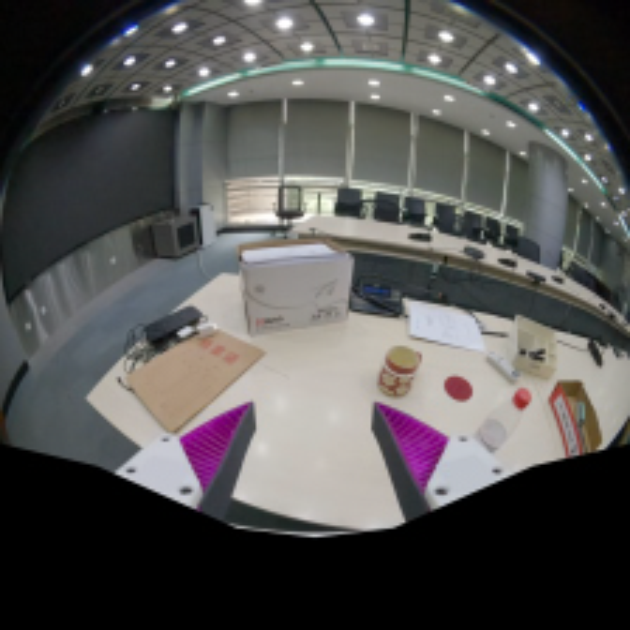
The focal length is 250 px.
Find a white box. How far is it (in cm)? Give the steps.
Pixel: (293, 288)
Edge pixels: (242, 292), (350, 277)
Apparent size = √((350 − 242)² + (292 − 277)²) = 109 px
Actual size ≈ 31.4 cm
Distance = focal length × actual size ÷ apparent size = 250 × 31.4 ÷ 109 = 72.0 cm
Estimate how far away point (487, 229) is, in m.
4.42
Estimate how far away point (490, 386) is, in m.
0.55
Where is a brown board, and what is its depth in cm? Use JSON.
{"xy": [192, 375], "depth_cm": 55.2}
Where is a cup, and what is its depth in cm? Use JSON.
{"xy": [400, 367], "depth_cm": 50.0}
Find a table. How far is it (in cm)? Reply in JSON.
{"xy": [296, 395], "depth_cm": 53.9}
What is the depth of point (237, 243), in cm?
428.9
